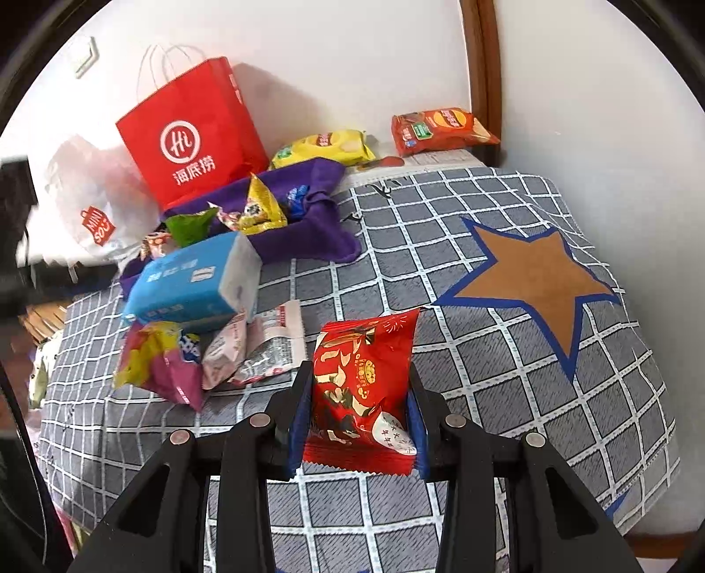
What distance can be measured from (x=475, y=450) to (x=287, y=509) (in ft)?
0.48

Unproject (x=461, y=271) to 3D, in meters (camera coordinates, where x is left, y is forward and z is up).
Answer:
(-0.092, 0.228, 0.025)

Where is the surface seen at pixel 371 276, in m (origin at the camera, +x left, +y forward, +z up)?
(-0.012, 0.247, 0.021)

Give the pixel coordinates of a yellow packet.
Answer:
[260, 206]

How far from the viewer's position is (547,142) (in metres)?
0.31

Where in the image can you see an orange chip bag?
[441,129]

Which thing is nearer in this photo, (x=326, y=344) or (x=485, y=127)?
(x=326, y=344)

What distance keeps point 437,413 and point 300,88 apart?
0.56 metres

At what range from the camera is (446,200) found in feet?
1.00

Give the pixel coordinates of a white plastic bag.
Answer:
[88, 198]

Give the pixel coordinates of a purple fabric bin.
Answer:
(317, 220)

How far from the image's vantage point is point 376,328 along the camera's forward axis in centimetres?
10.1

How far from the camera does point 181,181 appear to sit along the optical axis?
15.72 inches

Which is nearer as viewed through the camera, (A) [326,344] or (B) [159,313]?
(A) [326,344]

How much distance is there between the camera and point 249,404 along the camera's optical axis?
7.15 inches

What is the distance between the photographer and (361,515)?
127 millimetres

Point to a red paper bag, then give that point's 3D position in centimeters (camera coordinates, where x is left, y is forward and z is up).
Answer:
(190,136), at (28.6, 33.6, 27.9)

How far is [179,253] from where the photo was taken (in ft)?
0.81

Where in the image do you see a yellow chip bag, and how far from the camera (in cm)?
[326,147], 42.0 cm

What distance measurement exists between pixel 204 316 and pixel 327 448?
0.620 feet

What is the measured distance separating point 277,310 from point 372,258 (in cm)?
10.2

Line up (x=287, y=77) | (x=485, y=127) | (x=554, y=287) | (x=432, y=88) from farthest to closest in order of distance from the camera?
(x=485, y=127), (x=432, y=88), (x=287, y=77), (x=554, y=287)

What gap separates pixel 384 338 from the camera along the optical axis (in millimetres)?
98
